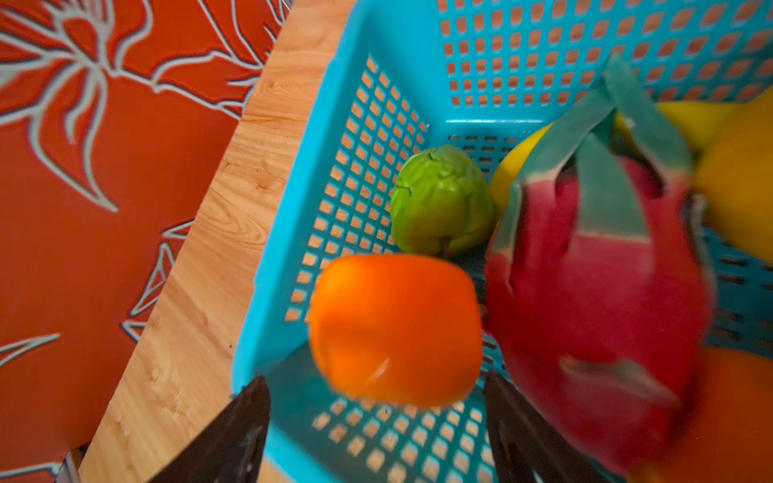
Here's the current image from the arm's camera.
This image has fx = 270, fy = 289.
Q: Do we move right or left to line up with the dragon fruit at x=594, y=292?
A: Right.
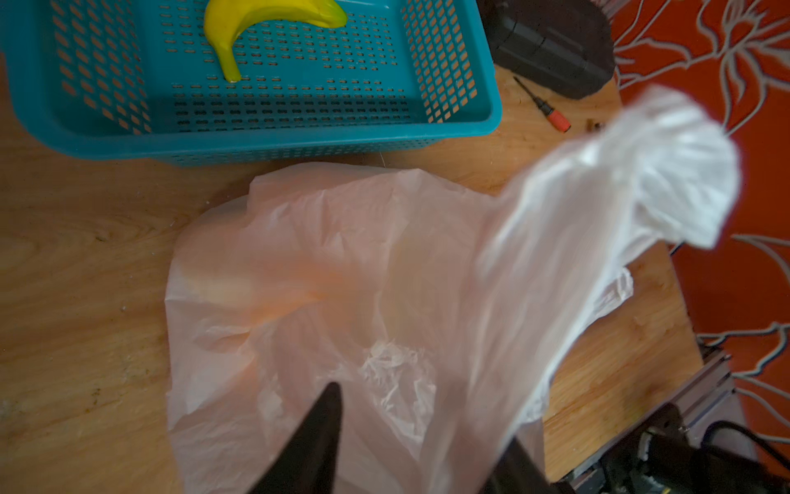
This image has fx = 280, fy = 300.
Q: Do we move right or left to line up with the teal perforated plastic basket at x=256, y=145?
A: Left.
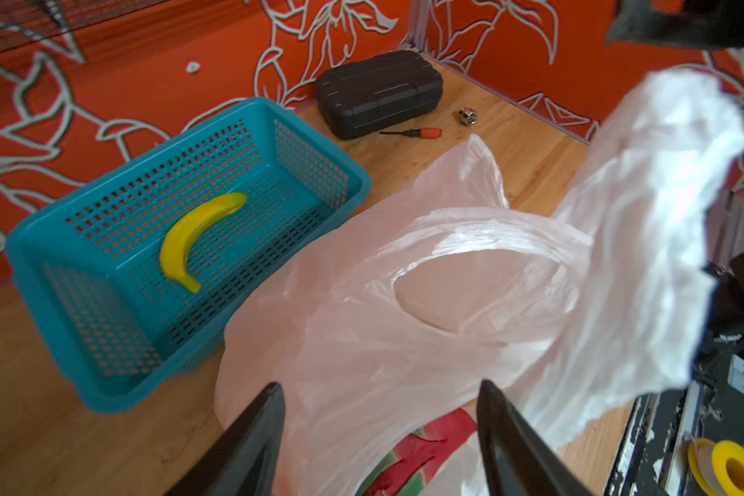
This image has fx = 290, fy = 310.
Q: Do we move right or left to line up with the red-pink dragon fruit?
A: Right.
